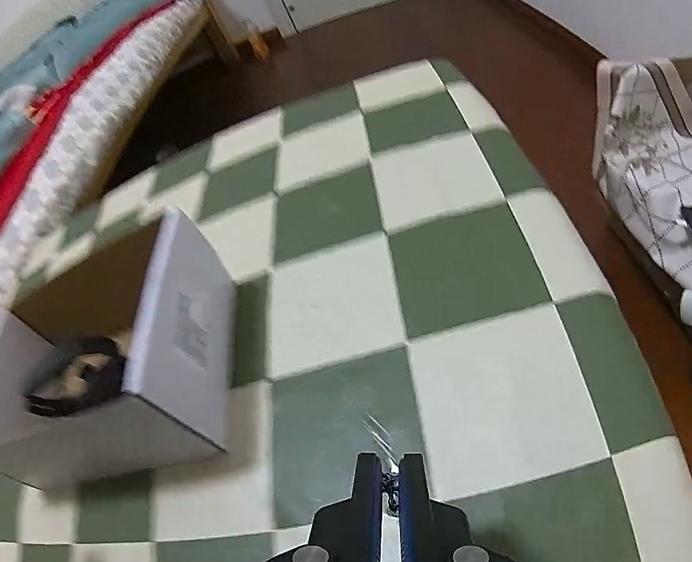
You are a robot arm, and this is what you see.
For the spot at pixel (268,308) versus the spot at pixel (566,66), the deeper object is the spot at pixel (566,66).
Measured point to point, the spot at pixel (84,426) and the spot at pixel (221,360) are 3 inches apart.
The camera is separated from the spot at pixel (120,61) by 40 inches.
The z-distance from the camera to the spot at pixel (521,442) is 6 inches.
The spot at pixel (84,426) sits 7 inches from the camera.
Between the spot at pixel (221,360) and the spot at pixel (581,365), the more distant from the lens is the spot at pixel (221,360).
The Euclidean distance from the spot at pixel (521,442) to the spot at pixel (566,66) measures 51 inches.
